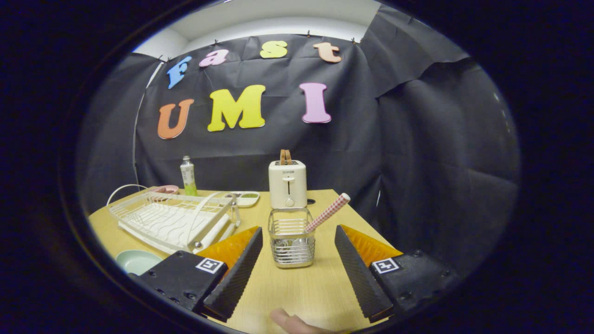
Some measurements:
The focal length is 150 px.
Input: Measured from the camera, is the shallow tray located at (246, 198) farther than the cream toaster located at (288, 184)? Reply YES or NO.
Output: YES
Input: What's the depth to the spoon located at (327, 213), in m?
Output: 0.178m
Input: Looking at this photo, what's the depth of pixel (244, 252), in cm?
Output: 9.0cm
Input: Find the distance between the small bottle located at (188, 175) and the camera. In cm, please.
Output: 50.5cm
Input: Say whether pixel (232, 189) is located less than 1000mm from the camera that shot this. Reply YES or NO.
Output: YES
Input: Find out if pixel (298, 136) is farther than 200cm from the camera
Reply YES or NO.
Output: NO
